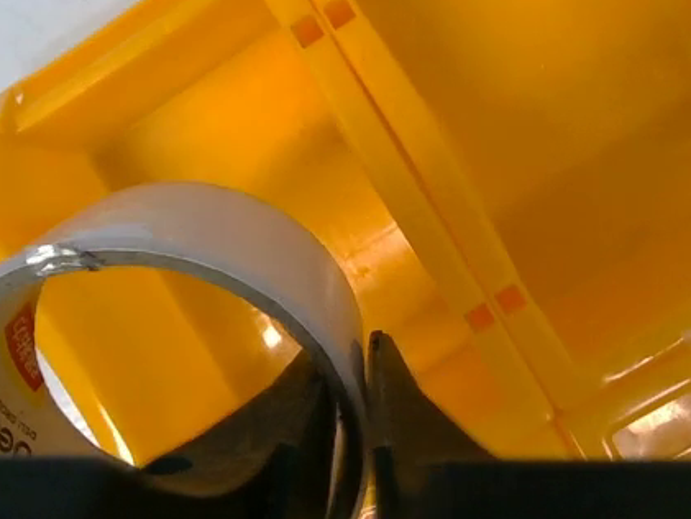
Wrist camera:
Need depth of the spot at pixel (411, 212) from the camera. -> 17.0 cm
In terms of distance to the camera, which is greater: the spot at pixel (33, 58) or the spot at pixel (624, 357)? -> the spot at pixel (33, 58)
How much distance separates the camera from the spot at pixel (662, 376)? -> 16.7 cm
Please tell me the depth of the spot at pixel (196, 334) as seen from the camera. -> 24.3 cm
Less than 8 cm from the camera: is that where the spot at pixel (581, 383) is? (yes/no) -> no
camera to the spot at pixel (642, 92) distance pls -> 22.8 cm
Please compute the straight-line distance between the spot at pixel (624, 357) and the spot at pixel (662, 376). -> 1.2 cm
